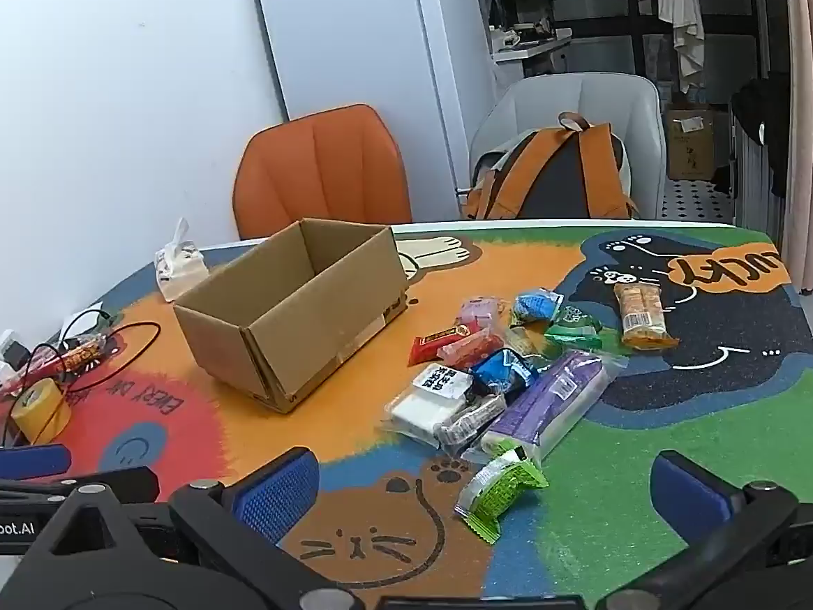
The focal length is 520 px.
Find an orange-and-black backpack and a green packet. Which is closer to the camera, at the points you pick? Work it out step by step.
Orange-and-black backpack: at (569, 171), depth: about 98.6 cm
Green packet: at (499, 483), depth: about 32.4 cm
Compare the depths: 32.4 < 98.6
Closer: green packet
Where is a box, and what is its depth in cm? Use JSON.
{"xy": [289, 310], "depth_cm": 44.3}
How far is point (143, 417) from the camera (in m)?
0.50
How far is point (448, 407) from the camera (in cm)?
40.7
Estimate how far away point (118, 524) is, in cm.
6.3
